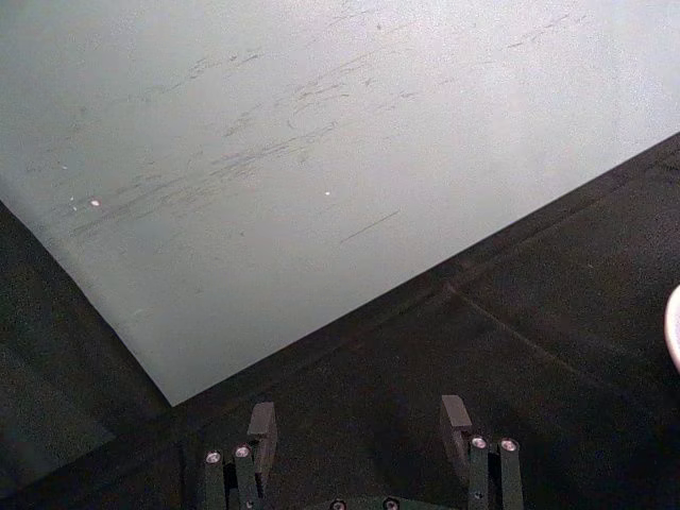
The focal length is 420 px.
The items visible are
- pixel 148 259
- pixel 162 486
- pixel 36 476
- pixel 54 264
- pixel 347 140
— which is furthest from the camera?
pixel 347 140

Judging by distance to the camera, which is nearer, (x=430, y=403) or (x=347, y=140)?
(x=430, y=403)

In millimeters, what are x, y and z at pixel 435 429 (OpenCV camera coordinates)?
(65, 126, 289)

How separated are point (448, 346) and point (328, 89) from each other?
18.54 inches

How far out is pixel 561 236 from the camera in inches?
16.53

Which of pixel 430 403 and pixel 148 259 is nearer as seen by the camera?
pixel 430 403

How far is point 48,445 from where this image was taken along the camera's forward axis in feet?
1.76

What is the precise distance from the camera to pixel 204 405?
0.40 m

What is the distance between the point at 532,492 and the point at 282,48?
61.6 centimetres

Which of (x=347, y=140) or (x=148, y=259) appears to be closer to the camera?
(x=148, y=259)

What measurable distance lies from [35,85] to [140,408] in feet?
1.58

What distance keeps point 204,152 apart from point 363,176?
0.867 ft

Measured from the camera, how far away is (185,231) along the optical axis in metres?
0.65

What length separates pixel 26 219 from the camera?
1.894 ft

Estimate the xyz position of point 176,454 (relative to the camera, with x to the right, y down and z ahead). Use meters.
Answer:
(-0.141, 0.176, 0.355)

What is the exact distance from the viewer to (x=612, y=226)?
0.41 meters

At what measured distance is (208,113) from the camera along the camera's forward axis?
61.4 centimetres

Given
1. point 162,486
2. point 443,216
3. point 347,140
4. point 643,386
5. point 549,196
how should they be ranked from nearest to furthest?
1. point 643,386
2. point 162,486
3. point 347,140
4. point 443,216
5. point 549,196

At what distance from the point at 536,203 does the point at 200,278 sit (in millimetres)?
683

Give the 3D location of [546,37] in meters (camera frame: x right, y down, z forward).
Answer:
(0.379, -0.390, 0.767)

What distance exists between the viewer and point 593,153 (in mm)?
890

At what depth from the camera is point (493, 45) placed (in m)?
0.74

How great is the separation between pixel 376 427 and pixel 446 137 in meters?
0.58
